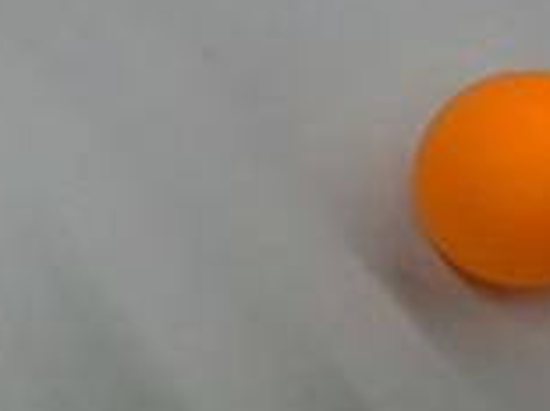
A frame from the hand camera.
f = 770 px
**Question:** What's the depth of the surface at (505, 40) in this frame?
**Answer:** 184 millimetres from the camera.

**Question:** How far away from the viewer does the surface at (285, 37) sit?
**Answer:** Close to 179 millimetres.

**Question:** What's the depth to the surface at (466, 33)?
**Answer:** The camera is 184 millimetres from the surface at (466, 33).

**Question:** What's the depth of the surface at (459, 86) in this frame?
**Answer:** Depth: 176 millimetres.

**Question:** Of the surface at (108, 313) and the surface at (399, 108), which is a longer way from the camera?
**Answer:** The surface at (399, 108) is further.

